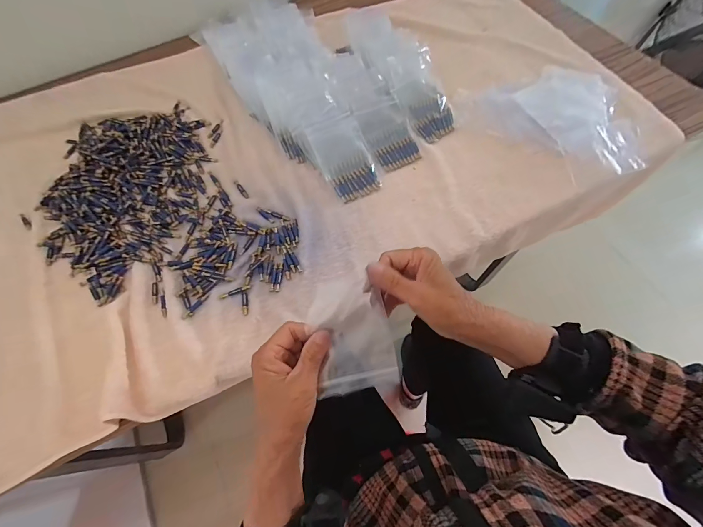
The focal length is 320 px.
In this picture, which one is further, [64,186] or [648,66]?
[648,66]

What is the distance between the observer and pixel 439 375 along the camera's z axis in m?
0.600

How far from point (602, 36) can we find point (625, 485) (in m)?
0.738

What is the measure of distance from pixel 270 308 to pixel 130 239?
233mm

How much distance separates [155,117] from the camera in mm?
553

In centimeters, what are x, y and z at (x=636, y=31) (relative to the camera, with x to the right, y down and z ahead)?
(139.3, -113.1, 154.8)

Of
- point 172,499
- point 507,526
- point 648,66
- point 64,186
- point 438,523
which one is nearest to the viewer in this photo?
point 507,526

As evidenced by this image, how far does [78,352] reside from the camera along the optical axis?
38.4 cm

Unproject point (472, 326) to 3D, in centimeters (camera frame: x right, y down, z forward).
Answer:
(11.0, 5.7, 28.7)

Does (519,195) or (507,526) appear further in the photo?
(519,195)

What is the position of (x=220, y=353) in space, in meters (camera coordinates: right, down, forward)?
(-0.153, 0.106, 0.371)

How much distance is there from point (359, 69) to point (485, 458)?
0.574 metres

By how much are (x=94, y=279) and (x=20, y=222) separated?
184 mm

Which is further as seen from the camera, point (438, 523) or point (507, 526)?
point (438, 523)

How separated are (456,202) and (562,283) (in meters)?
0.856

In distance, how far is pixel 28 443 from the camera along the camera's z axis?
1.123 ft

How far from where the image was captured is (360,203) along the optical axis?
1.505 feet

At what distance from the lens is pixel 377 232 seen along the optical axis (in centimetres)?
43.9

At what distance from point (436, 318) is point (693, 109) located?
0.578m

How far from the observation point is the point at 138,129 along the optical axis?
1.743 ft

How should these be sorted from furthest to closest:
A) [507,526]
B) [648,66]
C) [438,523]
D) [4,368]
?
1. [648,66]
2. [4,368]
3. [438,523]
4. [507,526]

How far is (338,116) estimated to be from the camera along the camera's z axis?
47.6 cm

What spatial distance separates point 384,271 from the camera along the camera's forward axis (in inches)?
11.47
